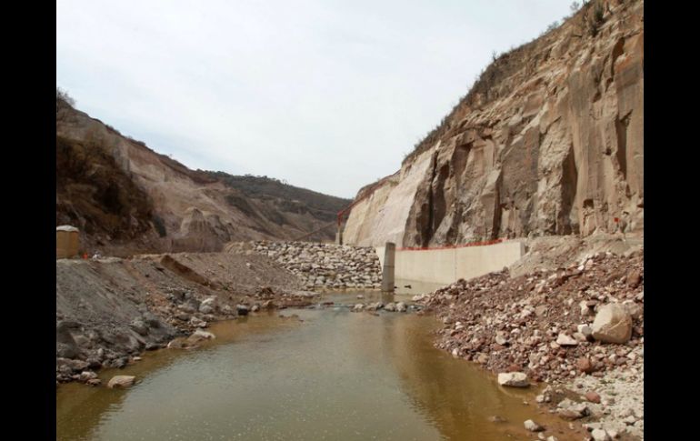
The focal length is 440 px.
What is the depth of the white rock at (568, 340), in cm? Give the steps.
Edges: (556, 339), (578, 342)
True span ≈ 36.5 cm
Span in pixels = √((578 - 556)² + (342 - 339)²) = 22 px
Distance from the camera = focal length · true span / span in pixels = 440 · 36.5 / 22 = 730.0 cm
